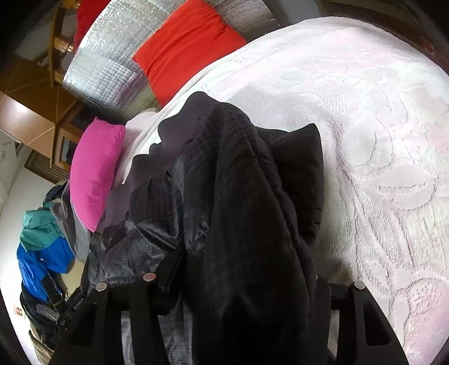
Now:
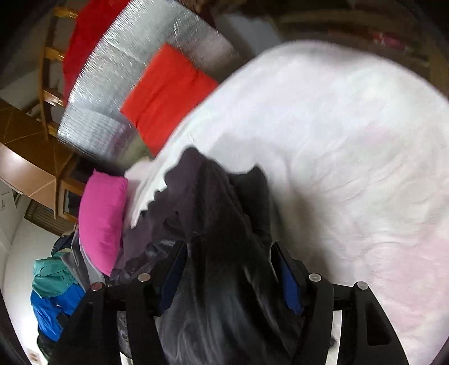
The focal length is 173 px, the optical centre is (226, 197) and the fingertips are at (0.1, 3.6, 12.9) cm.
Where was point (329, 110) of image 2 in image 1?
[391, 88]
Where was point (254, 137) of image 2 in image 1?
[288, 94]
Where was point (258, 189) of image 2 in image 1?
[312, 156]
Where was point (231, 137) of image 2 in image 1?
[257, 91]
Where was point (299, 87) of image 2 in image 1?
[352, 55]
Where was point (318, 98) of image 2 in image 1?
[376, 70]
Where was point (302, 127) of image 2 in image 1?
[356, 95]
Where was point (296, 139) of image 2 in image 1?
[347, 106]
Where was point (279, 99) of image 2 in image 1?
[327, 61]
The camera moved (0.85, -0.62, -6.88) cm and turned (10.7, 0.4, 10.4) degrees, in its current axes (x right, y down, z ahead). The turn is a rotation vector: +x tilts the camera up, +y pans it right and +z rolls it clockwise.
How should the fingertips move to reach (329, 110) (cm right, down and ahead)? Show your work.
Same point in image 1: (391, 88)
Lens distortion: too large to triangulate
Depth ≈ 17.7 cm
Right of the camera ≈ 13.6 cm
Down from the camera ≈ -11.5 cm
Offset = (right, down, depth) - fingertips = (13.6, -11.5, 17.7) - (0.1, 3.6, 12.9) = (13.5, -15.1, 4.8) cm
Would the fingertips close on that exact spot? no
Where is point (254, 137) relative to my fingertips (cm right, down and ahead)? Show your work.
Same point in image 1: (288, 94)
Lens distortion: too large to triangulate
Depth ≈ 25.8 cm
Right of the camera ≈ 4.4 cm
Down from the camera ≈ -9.4 cm
Offset = (right, down, depth) - fingertips = (4.4, -9.4, 25.8) - (0.1, 3.6, 12.9) = (4.3, -13.0, 12.9) cm
Would the fingertips close on that exact spot? no
